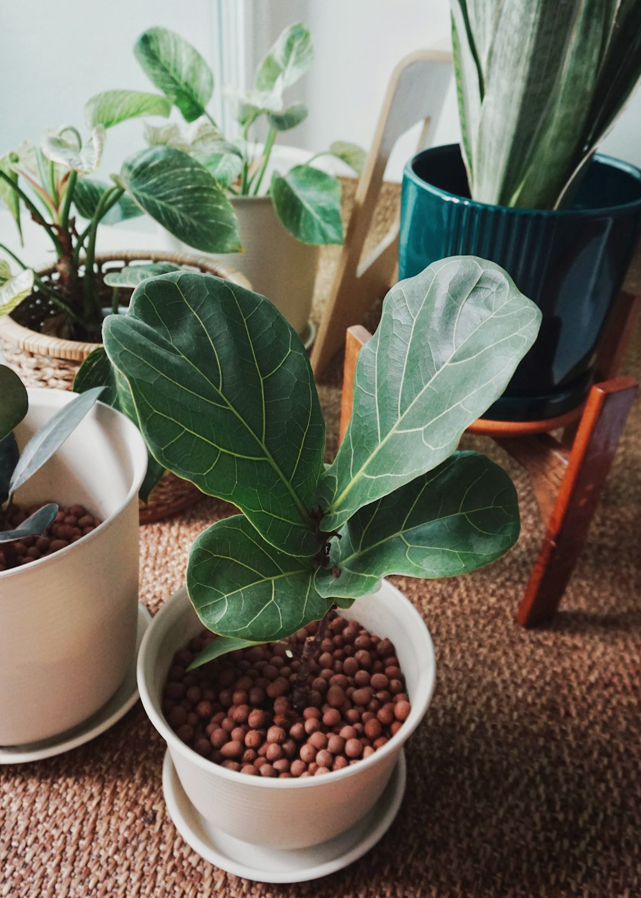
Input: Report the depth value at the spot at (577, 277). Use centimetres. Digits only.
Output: 66.5
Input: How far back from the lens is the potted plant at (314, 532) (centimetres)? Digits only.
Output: 54.7
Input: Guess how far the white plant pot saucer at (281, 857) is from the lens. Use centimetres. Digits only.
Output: 60.9
